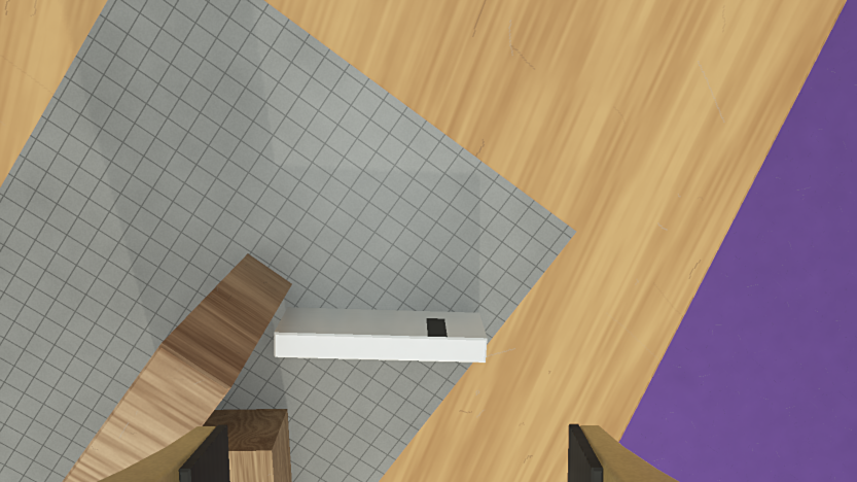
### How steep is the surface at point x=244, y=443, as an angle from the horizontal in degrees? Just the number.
90

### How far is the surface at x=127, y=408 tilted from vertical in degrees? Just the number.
90

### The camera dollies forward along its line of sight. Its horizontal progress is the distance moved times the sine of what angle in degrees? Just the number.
14

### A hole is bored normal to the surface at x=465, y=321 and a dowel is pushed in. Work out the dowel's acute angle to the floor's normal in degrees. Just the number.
90

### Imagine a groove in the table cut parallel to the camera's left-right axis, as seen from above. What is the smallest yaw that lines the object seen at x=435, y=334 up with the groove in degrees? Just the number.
3

